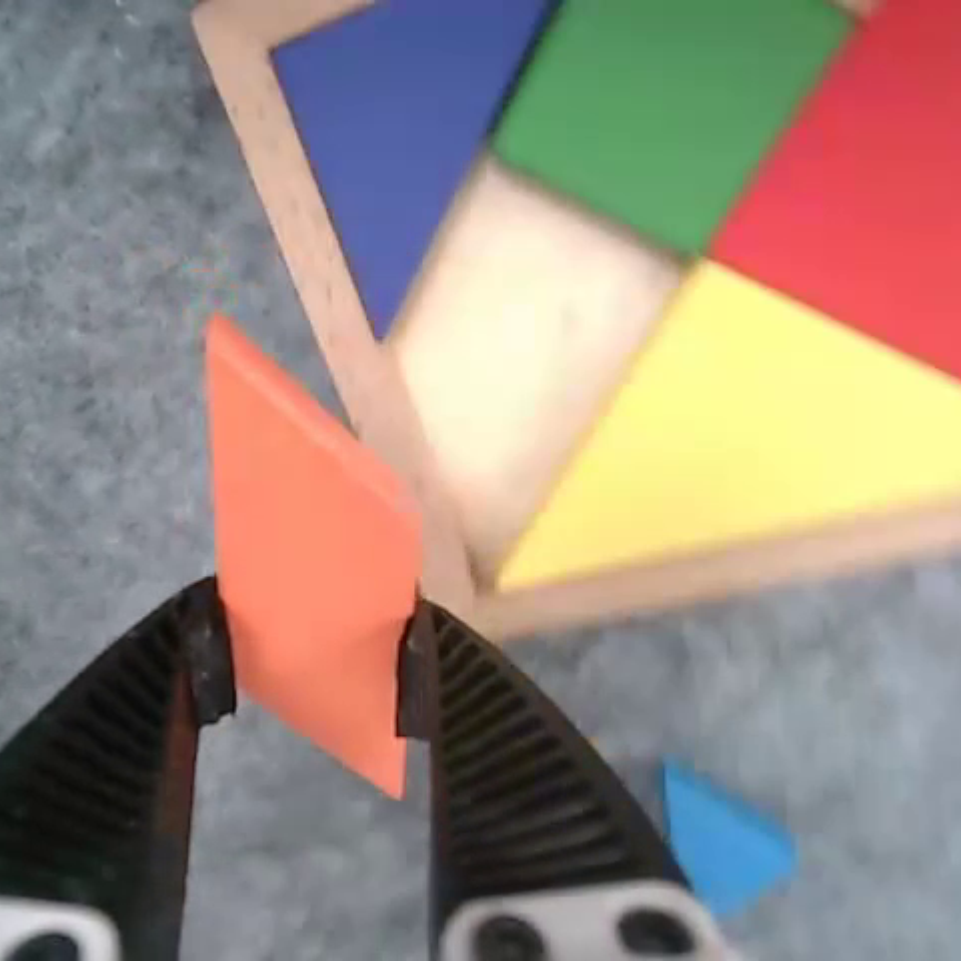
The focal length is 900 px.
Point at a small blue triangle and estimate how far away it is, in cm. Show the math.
Position in the image: (723, 843)
Edges: (670, 757), (763, 891)
Apparent size = √((763 - 670)² + (891 - 757)²) = 163 px
Actual size ≈ 3.6 cm
Distance from the camera = focal length × actual size / apparent size = 900 × 3.6 / 163 = 19.9 cm
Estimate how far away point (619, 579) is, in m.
0.172
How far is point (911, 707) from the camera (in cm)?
18.0
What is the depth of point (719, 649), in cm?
18.1
